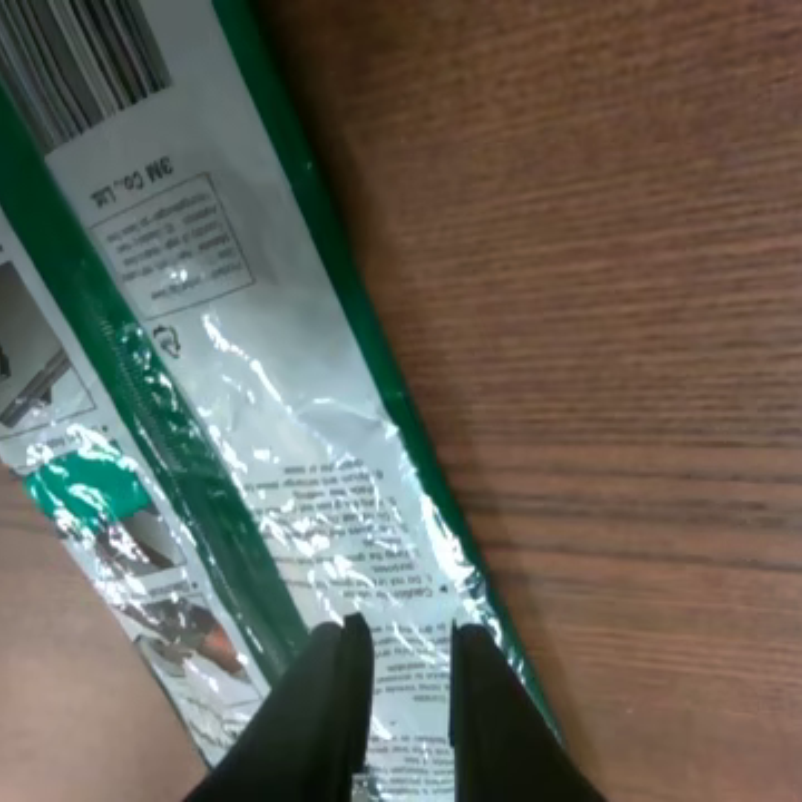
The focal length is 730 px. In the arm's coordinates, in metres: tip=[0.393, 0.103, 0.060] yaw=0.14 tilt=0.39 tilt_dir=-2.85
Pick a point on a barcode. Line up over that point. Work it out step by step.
Barcode: pixel (72, 47)
Going straight down, the gripper lands at: (521, 423)
Offset right in the image ≈ -0.085 m
Offset up in the image ≈ 0.071 m
Image right, in the arm's axes = (cos(yaw), sin(yaw)) = (cos(0.14), sin(0.14)) = (0.990, 0.140)
Image up, in the arm's axes = (-sin(yaw), cos(yaw)) = (-0.140, 0.990)
Move = offset right · image right + offset up · image up = -0.085 · (0.990, 0.140) + 0.071 · (-0.140, 0.990) = (-0.094, 0.058) m
Goal = tip + move = (0.393, 0.103) + (-0.094, 0.058) = (0.299, 0.161) m
Distance to move = √((-0.094)² + 0.058²) = 0.110 m
Already lined up (within 0.02 m)? 0.110 ≥ 0.02, so no
